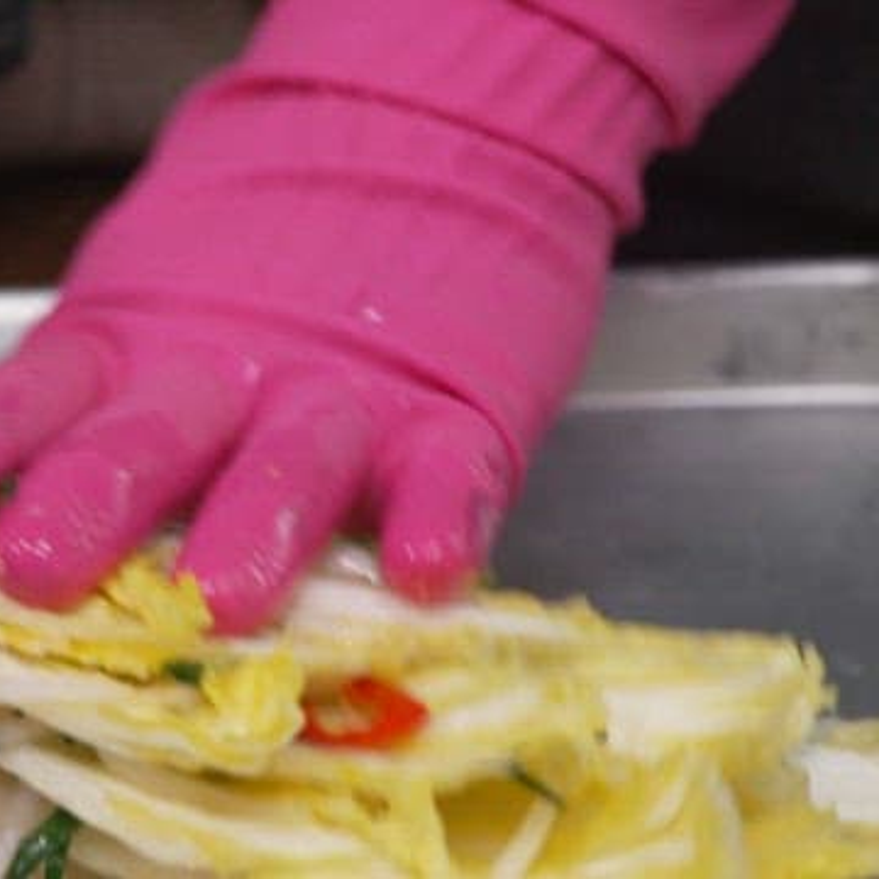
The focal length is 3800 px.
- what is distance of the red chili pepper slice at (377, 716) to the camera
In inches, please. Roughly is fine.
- It's about 29in away.
